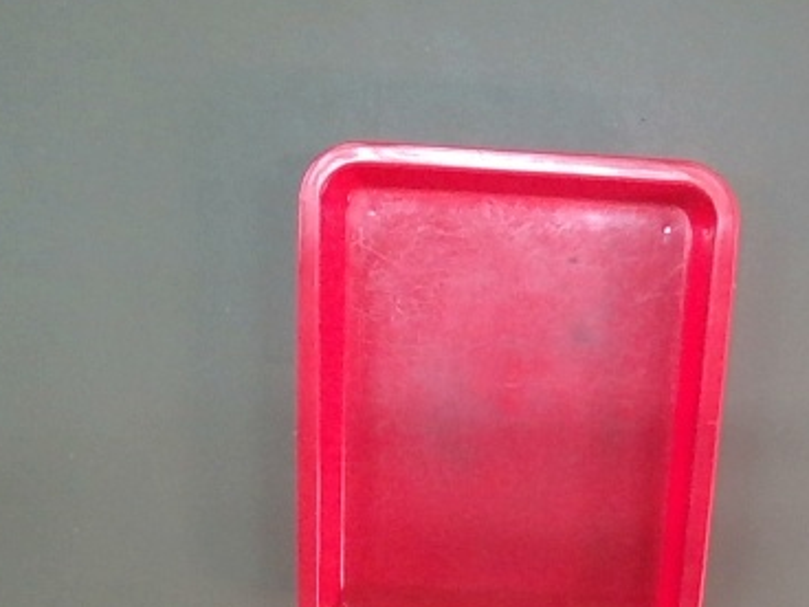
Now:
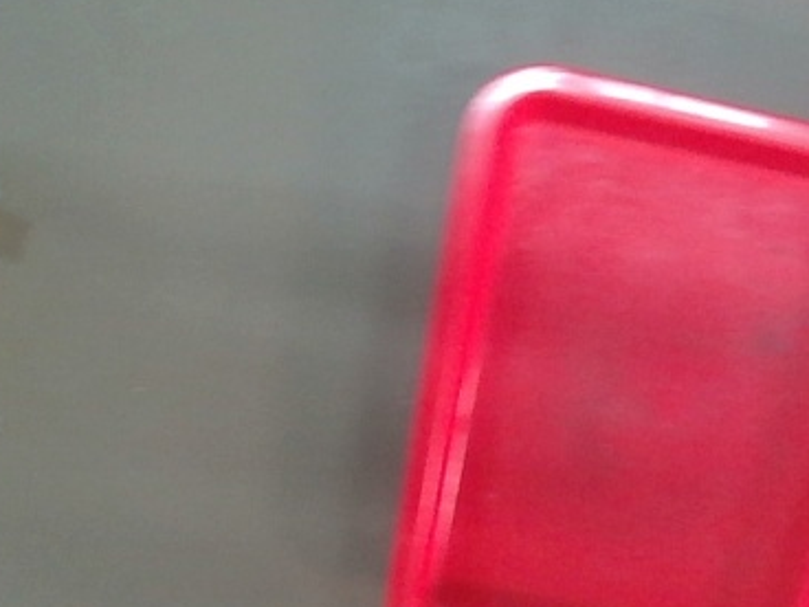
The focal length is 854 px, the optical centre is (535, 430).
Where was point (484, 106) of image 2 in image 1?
[314, 180]
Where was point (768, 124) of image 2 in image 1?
[540, 160]
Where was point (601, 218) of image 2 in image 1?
[425, 257]
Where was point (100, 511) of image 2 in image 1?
[51, 568]
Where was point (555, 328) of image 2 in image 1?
[404, 352]
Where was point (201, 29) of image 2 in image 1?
[87, 159]
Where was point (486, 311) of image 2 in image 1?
[346, 346]
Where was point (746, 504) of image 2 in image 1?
[594, 477]
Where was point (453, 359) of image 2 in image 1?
[321, 387]
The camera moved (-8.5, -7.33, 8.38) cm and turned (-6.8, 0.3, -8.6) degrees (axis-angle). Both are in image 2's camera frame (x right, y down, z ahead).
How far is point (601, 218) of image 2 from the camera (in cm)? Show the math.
Same point in image 1: (425, 257)
Lens distortion: small
Without the rotation = (425, 257) rotated by (6.8, -0.3, 8.6) degrees = (453, 133)
Disparity in x = 453 - 601 = -148 px
Pixels from centre = 453 - 535 = -82 px
Depth = (focal length · move right - pixels from centre · move ahead) / disparity = (854 · (-8.5) - (-82) · 8.38) / (-148) = (-7259 - (-687.16)) / (-148) = -6571.84 / (-148) = 44.4 cm
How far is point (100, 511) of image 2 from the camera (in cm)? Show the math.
Same point in image 1: (51, 568)
Lens distortion: small
Without the rotation = (51, 568) rotated by (6.8, -0.3, 8.6) degrees = (41, 393)
Disparity in y = 393 - 511 = -118 px
Pixels from centre = 393 - 430 = -37 px
Depth = (focal length · move down - pixels from centre · move ahead) / disparity = (854 · (-7.33) - (-37) · 8.38) / (-118) = (-6259.82 - (-310.06)) / (-118) = -5949.76 / (-118) = 50.4 cm
